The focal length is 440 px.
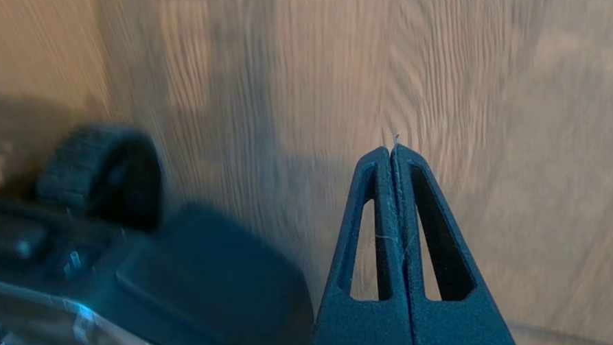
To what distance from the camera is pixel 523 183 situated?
0.438 m

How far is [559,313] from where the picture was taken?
52.2cm

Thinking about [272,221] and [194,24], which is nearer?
[194,24]

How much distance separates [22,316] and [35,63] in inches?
11.93

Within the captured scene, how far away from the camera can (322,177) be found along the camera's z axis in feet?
1.681

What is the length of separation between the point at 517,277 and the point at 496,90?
248 millimetres

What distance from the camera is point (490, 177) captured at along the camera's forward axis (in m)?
0.446

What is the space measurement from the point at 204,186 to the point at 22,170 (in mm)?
274

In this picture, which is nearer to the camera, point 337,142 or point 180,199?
point 337,142

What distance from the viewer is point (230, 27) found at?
441 mm

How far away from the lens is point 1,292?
0.349 m

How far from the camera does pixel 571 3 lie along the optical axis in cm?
33.6

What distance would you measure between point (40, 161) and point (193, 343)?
0.395 meters

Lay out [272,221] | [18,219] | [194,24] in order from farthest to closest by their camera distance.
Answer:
[272,221], [194,24], [18,219]

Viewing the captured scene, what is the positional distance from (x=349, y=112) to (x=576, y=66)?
0.701ft

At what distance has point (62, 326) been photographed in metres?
0.360

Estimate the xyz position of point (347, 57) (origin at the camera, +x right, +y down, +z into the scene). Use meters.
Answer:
(0.040, -0.109, 0.422)

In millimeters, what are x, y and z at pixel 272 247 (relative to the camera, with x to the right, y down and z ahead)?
(-43, 101, 598)

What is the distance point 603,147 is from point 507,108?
3.93 inches

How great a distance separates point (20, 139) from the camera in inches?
24.35

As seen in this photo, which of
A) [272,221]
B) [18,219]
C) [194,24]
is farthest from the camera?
[272,221]

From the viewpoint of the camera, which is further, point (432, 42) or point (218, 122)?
point (218, 122)

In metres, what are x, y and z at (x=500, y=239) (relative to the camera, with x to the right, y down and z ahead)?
(0.224, 0.077, 0.486)
